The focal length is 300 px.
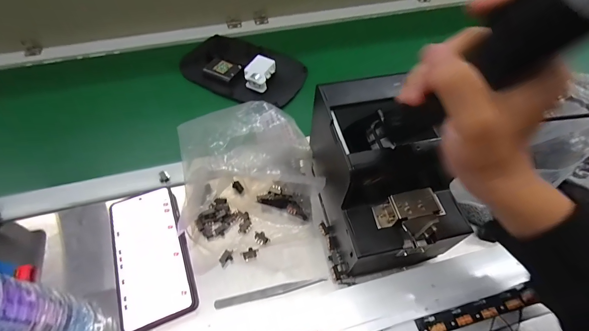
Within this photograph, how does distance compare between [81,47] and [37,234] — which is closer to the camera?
[37,234]

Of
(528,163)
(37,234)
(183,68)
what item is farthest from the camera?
(183,68)

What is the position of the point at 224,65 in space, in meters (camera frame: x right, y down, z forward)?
(-0.125, -0.179, 0.533)

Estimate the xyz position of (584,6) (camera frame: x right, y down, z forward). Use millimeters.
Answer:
(134, -73, 137)

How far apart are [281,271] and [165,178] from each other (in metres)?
0.21

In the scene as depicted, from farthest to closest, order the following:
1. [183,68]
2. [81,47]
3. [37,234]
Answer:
[81,47] > [183,68] > [37,234]

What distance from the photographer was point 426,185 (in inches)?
13.06

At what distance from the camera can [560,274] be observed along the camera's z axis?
24.9 centimetres

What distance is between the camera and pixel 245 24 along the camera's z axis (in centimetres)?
64.6

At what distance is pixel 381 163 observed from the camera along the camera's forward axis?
32.9 centimetres

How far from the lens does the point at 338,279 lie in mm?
351

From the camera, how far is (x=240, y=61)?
571mm

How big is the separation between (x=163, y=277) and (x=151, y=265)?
22mm

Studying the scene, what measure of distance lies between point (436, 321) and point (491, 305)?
6.1 cm

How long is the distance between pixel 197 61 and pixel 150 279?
38.7cm

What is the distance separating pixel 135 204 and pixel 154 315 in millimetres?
143

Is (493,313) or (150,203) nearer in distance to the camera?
(493,313)

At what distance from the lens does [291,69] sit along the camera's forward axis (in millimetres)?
548

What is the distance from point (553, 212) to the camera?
0.716ft

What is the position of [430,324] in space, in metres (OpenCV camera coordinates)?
(0.136, 0.159, 0.297)

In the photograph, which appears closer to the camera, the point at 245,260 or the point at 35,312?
the point at 35,312

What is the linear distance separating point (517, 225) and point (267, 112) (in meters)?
0.29

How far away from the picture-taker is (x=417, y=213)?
0.29 metres
